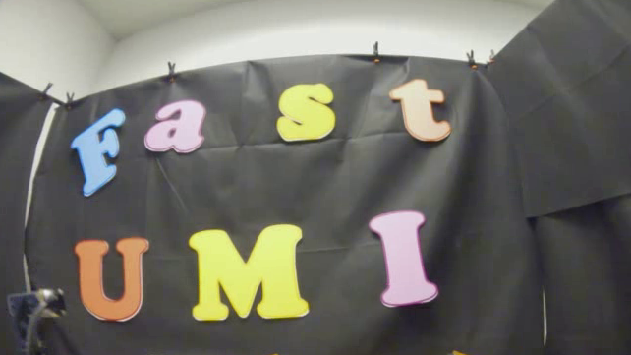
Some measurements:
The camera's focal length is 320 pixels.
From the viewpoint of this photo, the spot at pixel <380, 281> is 820 millimetres away.
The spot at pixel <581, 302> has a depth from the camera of 552 millimetres.
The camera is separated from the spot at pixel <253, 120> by 1073 millimetres.
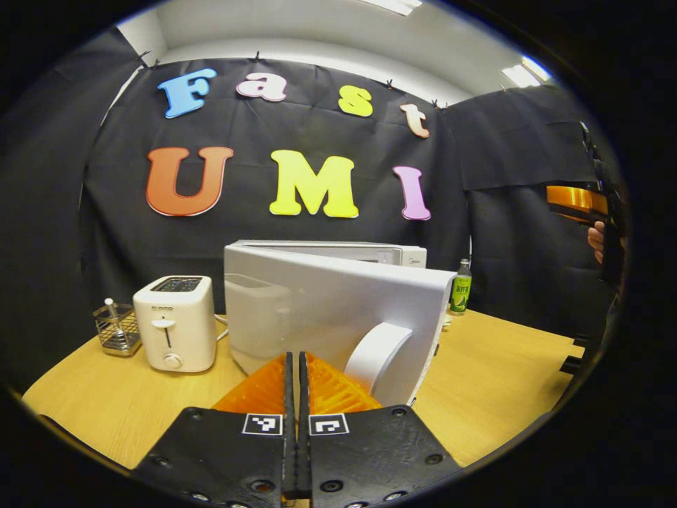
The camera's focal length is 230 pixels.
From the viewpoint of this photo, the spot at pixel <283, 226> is 730 millimetres away.
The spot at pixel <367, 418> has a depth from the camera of 65 millimetres.
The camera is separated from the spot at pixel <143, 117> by 436 millimetres.
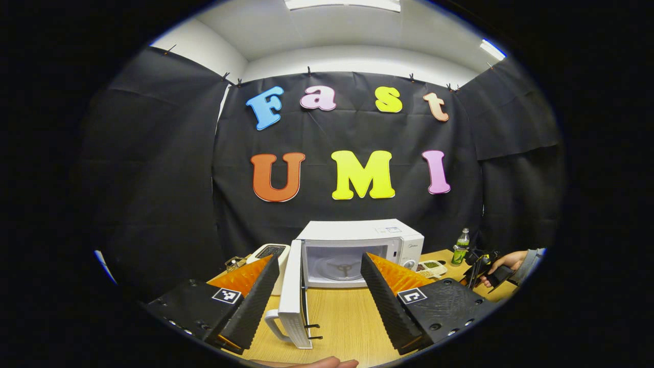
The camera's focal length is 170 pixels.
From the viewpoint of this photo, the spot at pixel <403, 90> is 830 millimetres away.
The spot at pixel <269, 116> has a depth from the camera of 856 millimetres.
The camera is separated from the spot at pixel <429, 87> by 805 millimetres.
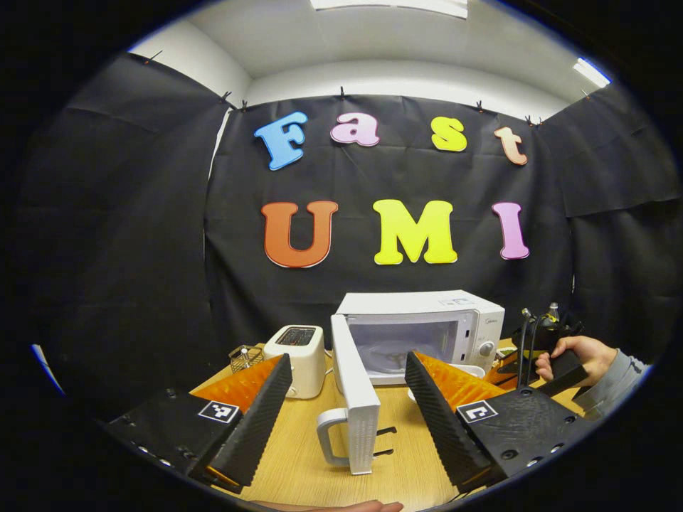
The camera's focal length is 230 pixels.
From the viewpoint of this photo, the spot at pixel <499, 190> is 784 millimetres away.
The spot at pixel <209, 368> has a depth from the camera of 716 millimetres.
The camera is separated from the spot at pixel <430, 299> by 550 millimetres.
